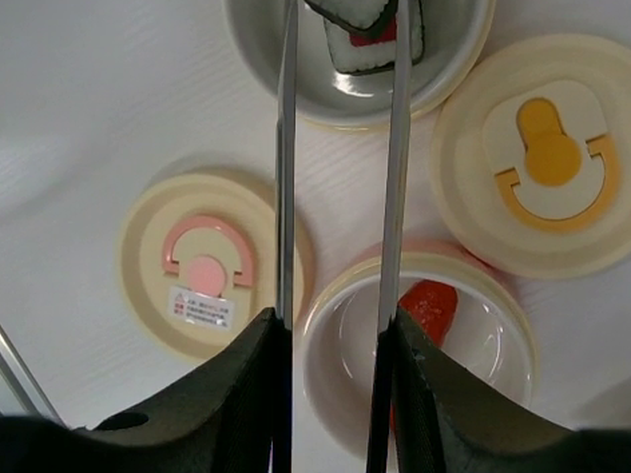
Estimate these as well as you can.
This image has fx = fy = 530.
how far apart pixel (566, 46) and pixel (165, 265)
[A] 0.235 meters [B] 0.153 meters
A
Guess how far pixel (566, 46) is from the lens.
[A] 0.227 meters [B] 0.335 meters
A
How much further away from here is pixel (321, 397) than pixel (451, 67)?
[A] 0.057 meters [B] 0.089 meters [C] 0.037 meters
A
Looking at this photo, is pixel (165, 265) or pixel (559, 0) farther from where the picture was taken?
[A] pixel (559, 0) [B] pixel (165, 265)
B
Estimate depth: pixel (448, 266).
[A] 0.415 meters [B] 0.235 meters
B
Measure the straight-line distance from pixel (321, 397) to pixel (542, 275).
[A] 0.218 meters [B] 0.072 meters [C] 0.125 meters
C
Pixel (542, 275): less than 0.37 meters from camera?
[A] No [B] Yes
B
From pixel (559, 0), how far is pixel (448, 266)?
[A] 0.013 meters [B] 0.134 meters [C] 0.028 meters [D] 0.062 meters
B
